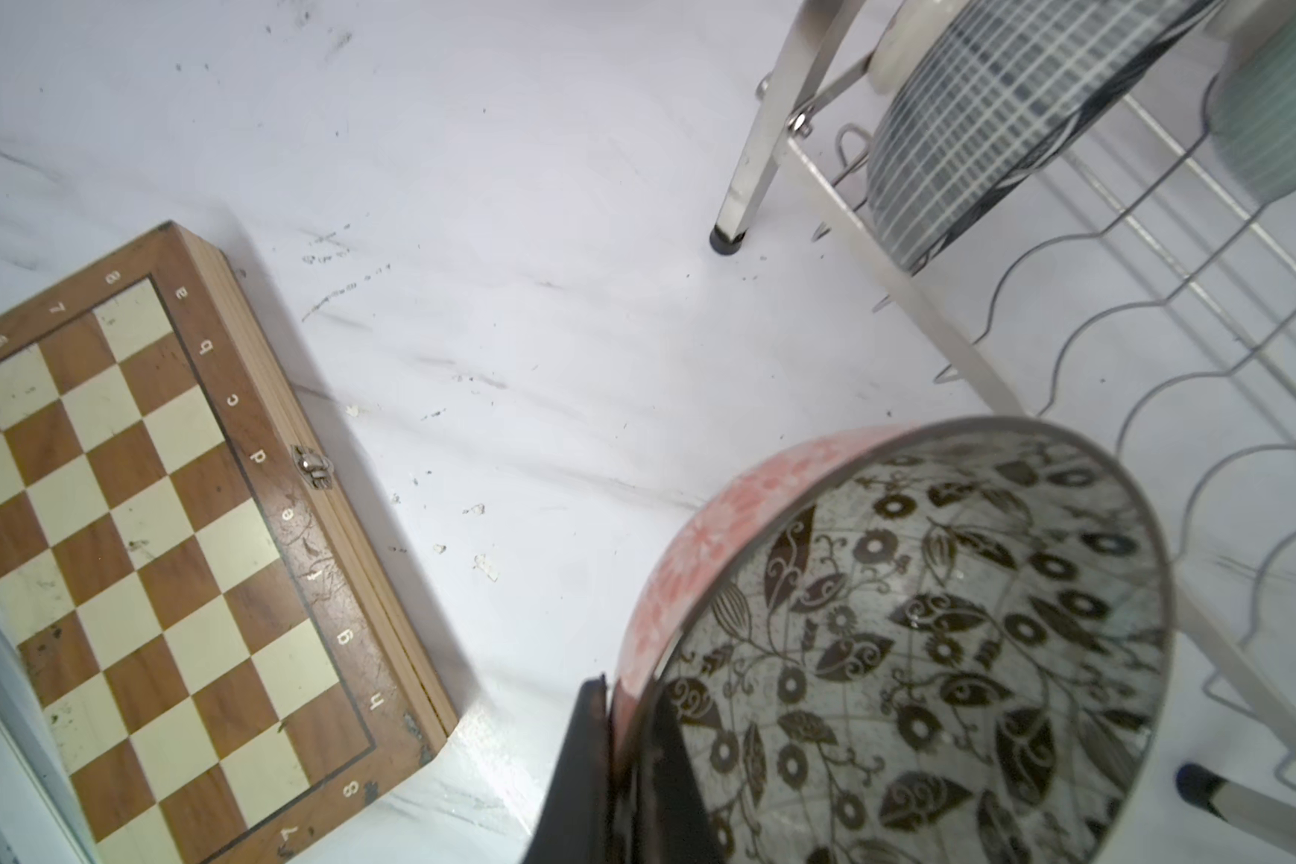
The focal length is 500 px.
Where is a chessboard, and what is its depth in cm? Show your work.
Position in the image: (235, 681)
Endpoints: (29, 301), (307, 846)
Size in the image = sqrt((307 - 29)**2 + (846 - 301)**2) = 612 px
Real size ~ 23.7 cm
Depth = focal length * real size / size in the image = 500 * 23.7 / 612 = 19.4 cm
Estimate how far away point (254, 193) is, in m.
0.251
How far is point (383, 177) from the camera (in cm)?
25.3
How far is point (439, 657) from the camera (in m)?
0.222
